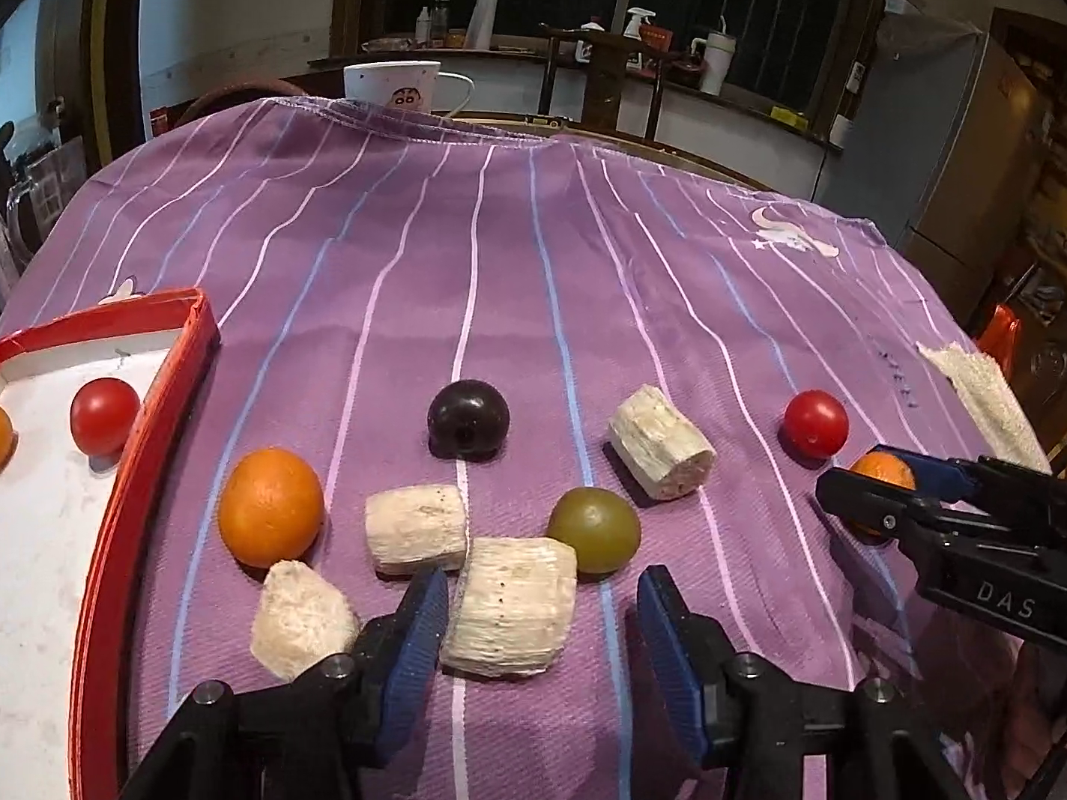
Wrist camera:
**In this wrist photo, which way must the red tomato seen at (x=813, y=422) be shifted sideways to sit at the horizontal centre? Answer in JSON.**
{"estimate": "left"}

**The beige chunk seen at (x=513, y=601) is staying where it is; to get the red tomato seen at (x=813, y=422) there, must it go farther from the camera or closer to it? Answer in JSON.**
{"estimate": "closer"}

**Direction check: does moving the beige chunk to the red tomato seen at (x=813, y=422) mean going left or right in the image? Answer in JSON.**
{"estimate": "right"}

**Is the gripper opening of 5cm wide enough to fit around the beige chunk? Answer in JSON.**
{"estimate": true}

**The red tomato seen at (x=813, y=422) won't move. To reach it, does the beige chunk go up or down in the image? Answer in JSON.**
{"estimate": "up"}

